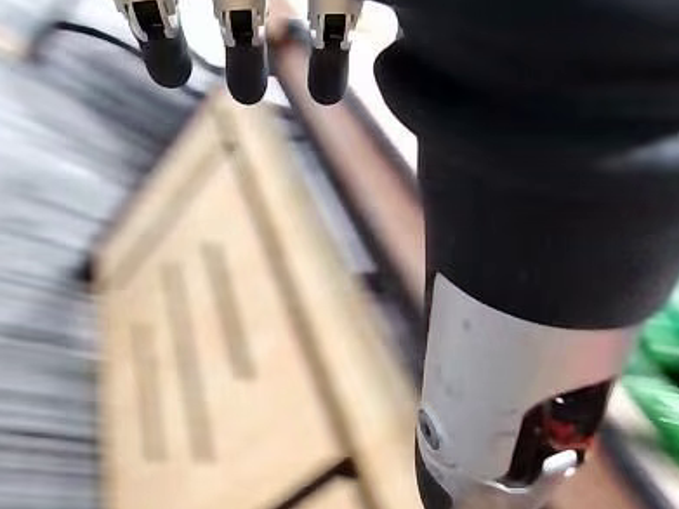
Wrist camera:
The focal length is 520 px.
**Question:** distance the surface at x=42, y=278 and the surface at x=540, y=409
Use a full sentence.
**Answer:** A string stretched from the surface at x=42, y=278 to the surface at x=540, y=409 would measure 0.861 m.

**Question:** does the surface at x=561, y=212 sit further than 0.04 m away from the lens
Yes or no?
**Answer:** yes

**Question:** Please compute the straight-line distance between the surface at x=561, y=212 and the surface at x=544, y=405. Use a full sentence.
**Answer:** The 3D distance between the surface at x=561, y=212 and the surface at x=544, y=405 comes to 0.045 m.

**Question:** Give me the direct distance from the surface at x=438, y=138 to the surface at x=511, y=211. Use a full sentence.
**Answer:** The distance from the surface at x=438, y=138 to the surface at x=511, y=211 is 0.014 m.

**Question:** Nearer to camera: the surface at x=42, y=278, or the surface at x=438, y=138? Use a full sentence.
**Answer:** Comparing the surface at x=42, y=278 with the surface at x=438, y=138, the nearer to the camera is the surface at x=438, y=138.

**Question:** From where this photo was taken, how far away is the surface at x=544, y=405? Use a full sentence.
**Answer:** Seen from the camera, the surface at x=544, y=405 lies at a depth of 0.098 m.

